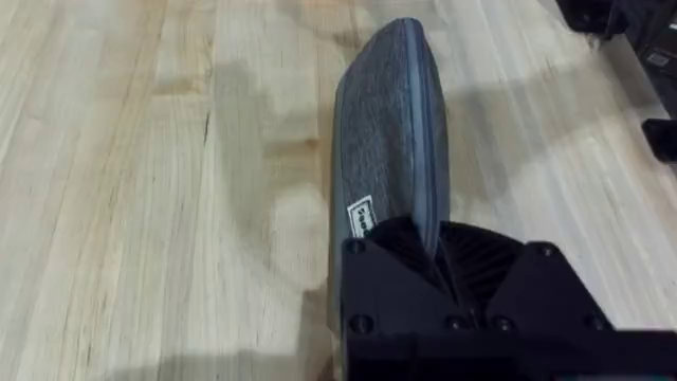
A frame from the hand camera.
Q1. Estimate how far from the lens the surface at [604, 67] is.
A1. The surface at [604, 67] has a depth from the camera of 15.9 inches.

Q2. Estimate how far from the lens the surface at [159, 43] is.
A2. The surface at [159, 43] has a depth from the camera of 13.4 inches.

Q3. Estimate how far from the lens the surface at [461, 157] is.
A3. The surface at [461, 157] has a depth from the camera of 13.0 inches.

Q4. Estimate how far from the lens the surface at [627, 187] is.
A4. The surface at [627, 187] has a depth from the camera of 13.4 inches.

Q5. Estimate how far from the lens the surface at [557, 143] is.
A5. The surface at [557, 143] has a depth from the camera of 13.8 inches.

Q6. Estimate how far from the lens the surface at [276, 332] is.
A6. The surface at [276, 332] has a depth from the camera of 9.9 inches.

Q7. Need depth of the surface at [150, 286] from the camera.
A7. Seen from the camera, the surface at [150, 286] lies at a depth of 10.0 inches.

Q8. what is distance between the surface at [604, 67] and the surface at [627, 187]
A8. The straight-line distance between the surface at [604, 67] and the surface at [627, 187] is 5.7 inches.

